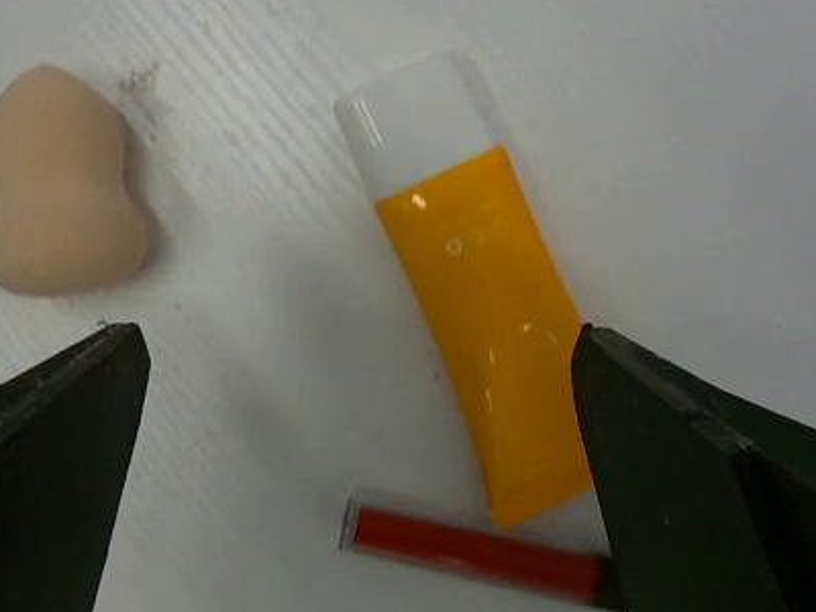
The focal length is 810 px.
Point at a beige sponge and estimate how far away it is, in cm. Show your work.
Pixel: (60, 186)
Endpoints: (68, 72), (68, 294)
Size in the image = 294 - 72 = 222 px
Physical size ≈ 5.3 cm
Distance = focal length · physical size / size in the image = 810 · 5.3 / 222 = 19.3 cm
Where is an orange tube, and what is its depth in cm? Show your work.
Pixel: (484, 282)
Endpoints: (401, 70), (568, 499)
Size in the image = √((568 - 401)² + (499 - 70)²) = 460 px
Physical size ≈ 11.7 cm
Distance = focal length · physical size / size in the image = 810 · 11.7 / 460 = 20.6 cm
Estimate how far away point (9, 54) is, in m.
0.210
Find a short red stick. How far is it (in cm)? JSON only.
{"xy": [472, 553], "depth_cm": 20.4}
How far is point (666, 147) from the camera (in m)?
0.210
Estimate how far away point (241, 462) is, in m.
0.210
